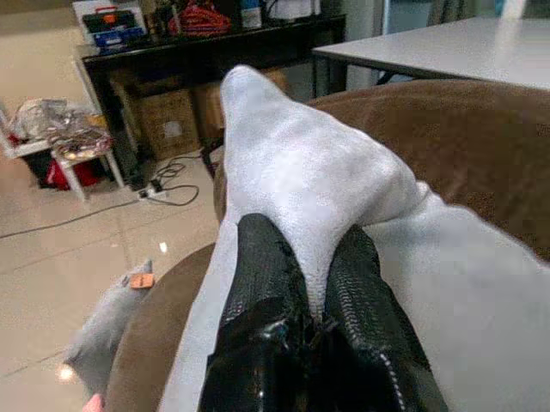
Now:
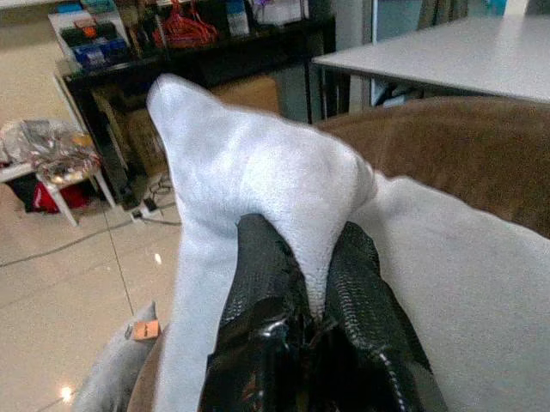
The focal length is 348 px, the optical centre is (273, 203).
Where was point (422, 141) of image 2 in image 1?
[399, 113]
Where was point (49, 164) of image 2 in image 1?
[64, 141]
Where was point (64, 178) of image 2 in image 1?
[77, 155]
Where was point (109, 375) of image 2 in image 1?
[105, 315]
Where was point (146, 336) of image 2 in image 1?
[141, 285]
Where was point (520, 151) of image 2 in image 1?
[480, 119]
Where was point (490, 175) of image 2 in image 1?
[454, 141]
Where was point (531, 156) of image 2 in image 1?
[489, 123]
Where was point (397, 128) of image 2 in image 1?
[379, 103]
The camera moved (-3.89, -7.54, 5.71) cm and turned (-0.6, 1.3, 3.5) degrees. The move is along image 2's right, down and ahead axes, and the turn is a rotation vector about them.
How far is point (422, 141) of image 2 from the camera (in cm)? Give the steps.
In image 1: (399, 113)
Lens distortion: small
Corrected for the turn = (399, 113) rotated by (0.6, -1.3, -3.5) degrees = (385, 103)
Shift in y = 103 - 141 = -38 px
Pixels from centre = 103 - 203 = -100 px
Depth = (focal length × move down - pixels from centre × move ahead) / shift = (348 × (-7.54) - (-100) × 5.71) / (-38) = (-2623.92 - (-571)) / (-38) = -2052.92 / (-38) = 54.0 cm
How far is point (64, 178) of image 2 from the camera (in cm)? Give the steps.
In image 1: (77, 155)
Lens distortion: small
Corrected for the turn = (77, 155) rotated by (0.6, -1.3, -3.5) degrees = (63, 163)
Shift in y = 163 - 178 = -15 px
Pixels from centre = 163 - 203 = -40 px
Depth = (focal length × move down - pixels from centre × move ahead) / shift = (348 × (-7.54) - (-40) × 5.71) / (-15) = (-2623.92 - (-228.4)) / (-15) = -2395.52 / (-15) = 159.7 cm
